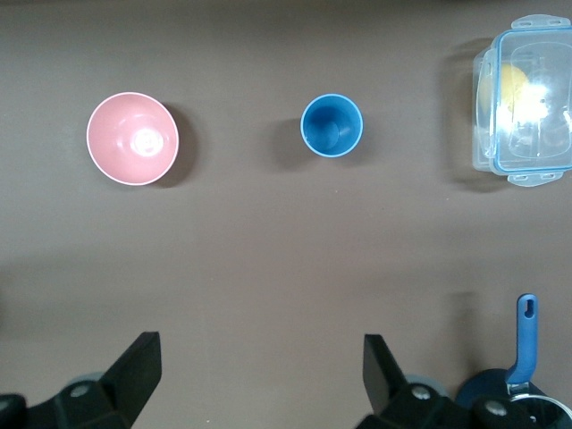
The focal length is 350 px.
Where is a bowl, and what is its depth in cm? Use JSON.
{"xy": [131, 130], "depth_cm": 54.7}
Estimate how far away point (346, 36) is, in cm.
54.9
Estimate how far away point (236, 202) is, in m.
0.579
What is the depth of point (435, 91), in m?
0.563
